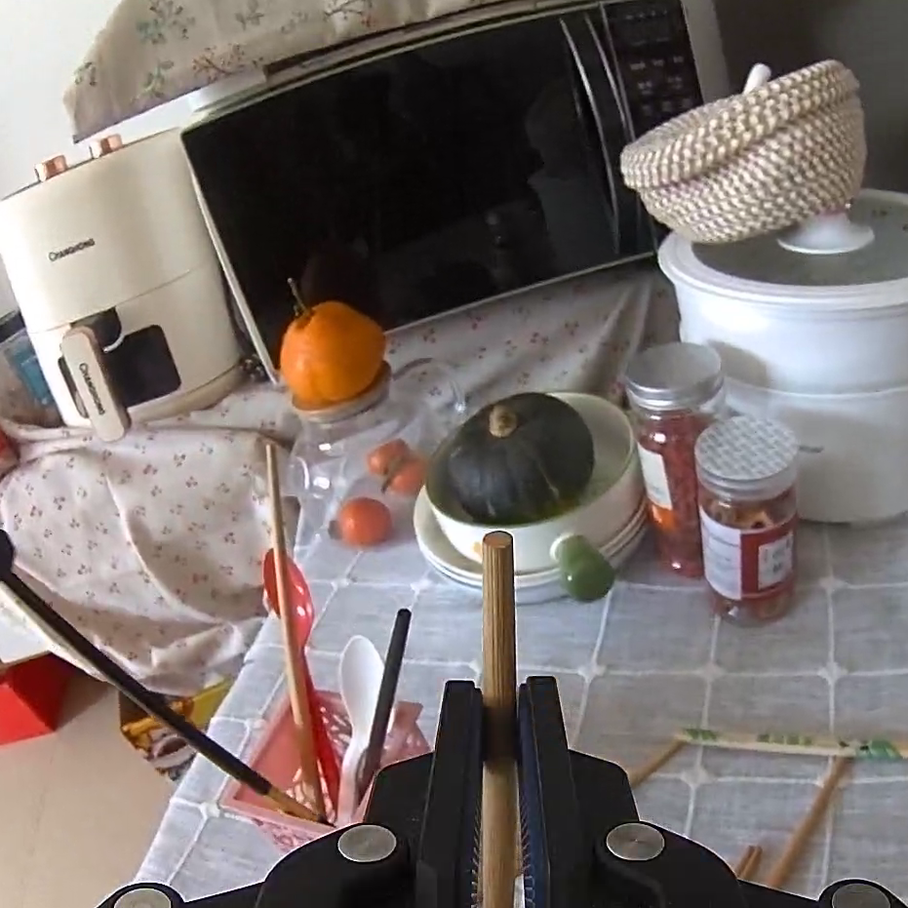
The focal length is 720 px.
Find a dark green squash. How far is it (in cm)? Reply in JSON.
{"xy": [522, 461], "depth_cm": 45.8}
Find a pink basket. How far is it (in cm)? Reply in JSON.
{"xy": [278, 743], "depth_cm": 32.6}
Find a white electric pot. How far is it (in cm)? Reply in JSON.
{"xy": [847, 330], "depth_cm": 36.6}
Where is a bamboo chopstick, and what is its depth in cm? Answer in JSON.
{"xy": [299, 699], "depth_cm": 32.8}
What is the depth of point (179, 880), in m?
0.365
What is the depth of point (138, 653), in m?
0.731
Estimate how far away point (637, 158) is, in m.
0.433
